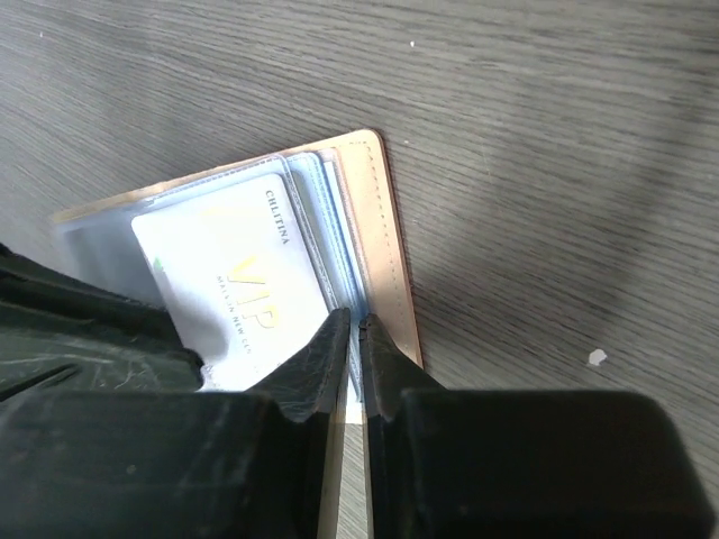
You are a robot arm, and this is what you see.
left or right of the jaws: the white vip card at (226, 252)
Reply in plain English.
To bring the tool in line with the white vip card at (226, 252), nudge it left.
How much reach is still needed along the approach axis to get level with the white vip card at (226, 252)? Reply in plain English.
The remaining forward travel before the fingers are even with the white vip card at (226, 252) is 1.2 centimetres.
